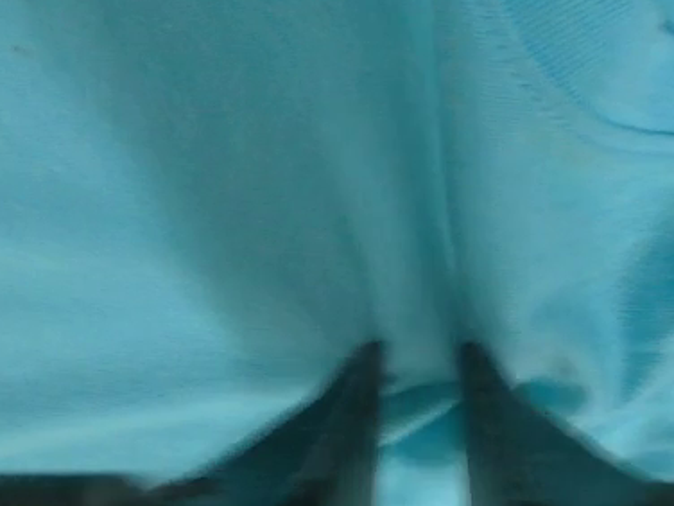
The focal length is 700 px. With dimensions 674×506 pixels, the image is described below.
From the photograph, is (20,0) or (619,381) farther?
(619,381)

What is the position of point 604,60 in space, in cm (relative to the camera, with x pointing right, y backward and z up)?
(4.4, -11.2, 3.2)

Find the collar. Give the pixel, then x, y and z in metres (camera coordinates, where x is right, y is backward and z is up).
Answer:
(560,92), at (0.037, -0.115, 0.027)

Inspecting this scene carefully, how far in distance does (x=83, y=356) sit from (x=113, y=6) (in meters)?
0.07

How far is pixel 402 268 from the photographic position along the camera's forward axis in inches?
5.40

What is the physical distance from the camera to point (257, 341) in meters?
0.15

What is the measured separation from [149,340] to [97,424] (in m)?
0.03

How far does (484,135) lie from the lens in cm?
12.0

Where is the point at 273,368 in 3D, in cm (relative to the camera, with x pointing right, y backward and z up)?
(-1.3, -15.1, -2.5)

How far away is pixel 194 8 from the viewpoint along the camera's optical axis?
0.12 meters

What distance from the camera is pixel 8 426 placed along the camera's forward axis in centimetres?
16.2

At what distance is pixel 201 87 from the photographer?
0.12m

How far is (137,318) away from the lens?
0.479ft

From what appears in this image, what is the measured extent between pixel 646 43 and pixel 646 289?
5.0 centimetres

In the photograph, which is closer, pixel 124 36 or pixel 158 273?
pixel 124 36

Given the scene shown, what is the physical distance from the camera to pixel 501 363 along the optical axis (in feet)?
0.49

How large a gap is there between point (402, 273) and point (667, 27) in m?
0.06
